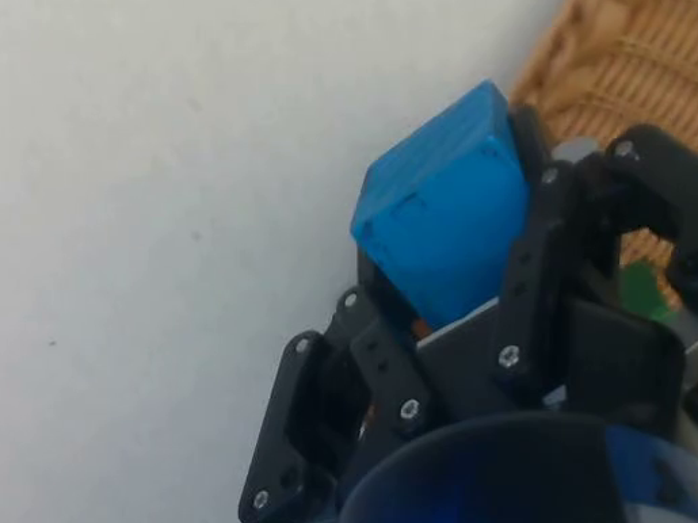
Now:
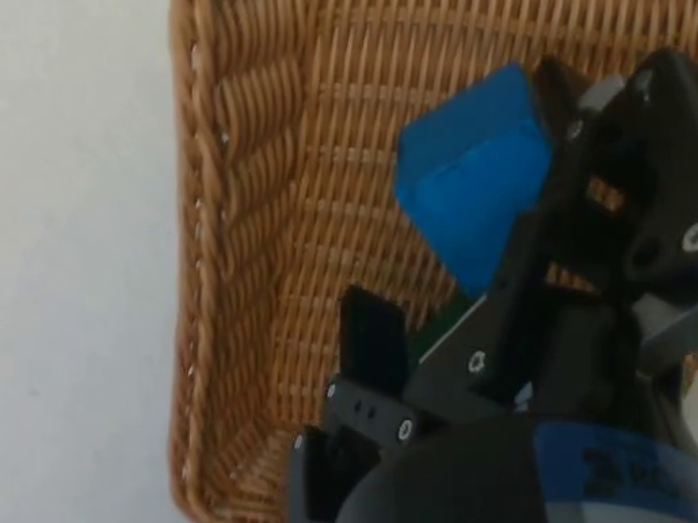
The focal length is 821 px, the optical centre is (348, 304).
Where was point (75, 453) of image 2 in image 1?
[198, 308]
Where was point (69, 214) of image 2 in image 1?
[335, 79]
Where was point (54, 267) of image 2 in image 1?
[291, 123]
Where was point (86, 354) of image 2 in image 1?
[268, 215]
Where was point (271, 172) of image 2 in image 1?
[564, 95]
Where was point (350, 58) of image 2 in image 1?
[665, 28]
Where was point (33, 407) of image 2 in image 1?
[187, 250]
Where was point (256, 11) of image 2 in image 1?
out of view
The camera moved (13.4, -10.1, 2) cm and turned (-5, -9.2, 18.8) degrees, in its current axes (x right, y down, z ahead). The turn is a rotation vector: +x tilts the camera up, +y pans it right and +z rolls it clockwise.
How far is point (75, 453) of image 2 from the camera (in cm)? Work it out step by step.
Match in image 1: (198, 308)
Lens distortion: small
With the camera's turn undone = (198, 308) rotated by (5, 9.2, -18.8) degrees = (327, 264)
Disparity in x = 327 - 75 = 252 px
Pixels from centre = 327 - 348 = -21 px
Depth = (focal length · move right - pixels from centre · move ahead) / disparity = (821 · 13.4 - (-21) · 2) / 252 = (11001.4 - (-42)) / 252 = 11043.4 / 252 = 43.8 cm
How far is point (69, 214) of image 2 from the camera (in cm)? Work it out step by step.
Match in image 1: (335, 79)
Lens distortion: small
With the camera's turn undone = (335, 79) rotated by (5, 9.2, -18.8) degrees = (380, -5)
Disparity in x = 380 - 69 = 311 px
Pixels from centre = 380 - 348 = 32 px
Depth = (focal length · move right - pixels from centre · move ahead) / disparity = (821 · 13.4 - 32 · 2) / 311 = (11001.4 - 64) / 311 = 10937.4 / 311 = 35.2 cm
